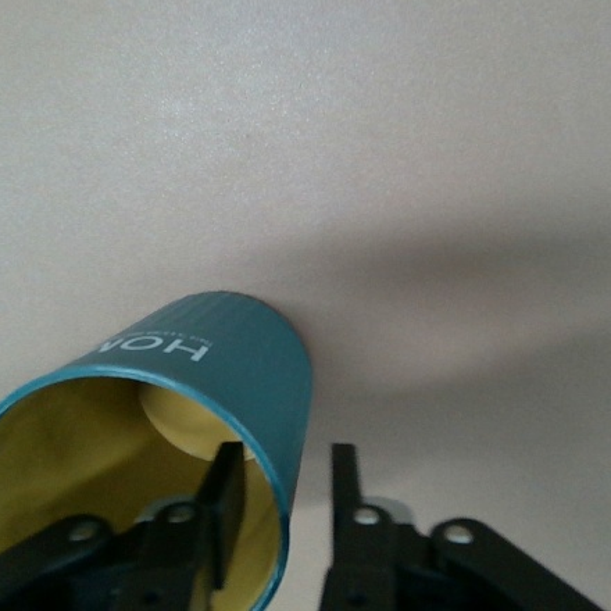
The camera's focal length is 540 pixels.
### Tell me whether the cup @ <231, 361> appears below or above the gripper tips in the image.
above

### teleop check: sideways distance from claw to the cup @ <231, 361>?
1.6 cm left

